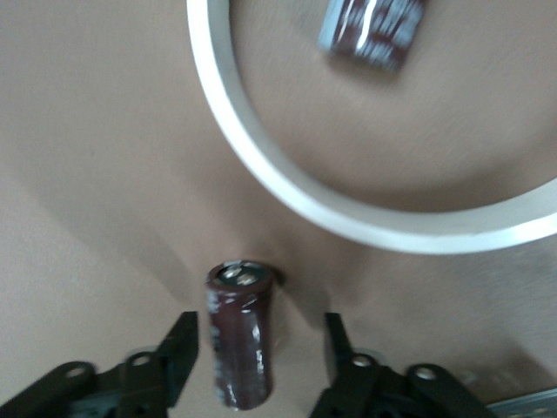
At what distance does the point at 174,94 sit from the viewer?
0.467 ft

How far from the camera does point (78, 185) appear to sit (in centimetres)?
16.5

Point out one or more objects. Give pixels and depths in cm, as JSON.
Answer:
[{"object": "dark brown capacitor", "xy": [239, 340], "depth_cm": 14.4}]

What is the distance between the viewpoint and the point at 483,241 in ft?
0.375

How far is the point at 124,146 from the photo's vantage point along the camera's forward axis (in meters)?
0.154

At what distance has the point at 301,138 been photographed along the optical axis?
0.451 feet

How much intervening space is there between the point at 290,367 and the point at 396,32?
15.6cm

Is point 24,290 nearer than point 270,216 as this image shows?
No

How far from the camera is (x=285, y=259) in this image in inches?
6.12

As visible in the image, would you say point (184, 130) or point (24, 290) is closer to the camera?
point (184, 130)

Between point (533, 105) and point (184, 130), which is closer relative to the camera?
point (533, 105)

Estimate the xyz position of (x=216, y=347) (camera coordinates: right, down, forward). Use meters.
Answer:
(-0.028, 0.058, 0.146)

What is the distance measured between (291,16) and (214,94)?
0.043 metres

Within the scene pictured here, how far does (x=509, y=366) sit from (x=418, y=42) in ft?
0.469

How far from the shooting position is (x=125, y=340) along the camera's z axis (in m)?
0.190

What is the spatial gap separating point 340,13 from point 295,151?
0.053 metres

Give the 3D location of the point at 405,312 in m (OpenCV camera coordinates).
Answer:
(0.056, 0.045, 0.151)

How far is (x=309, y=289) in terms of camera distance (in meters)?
0.158
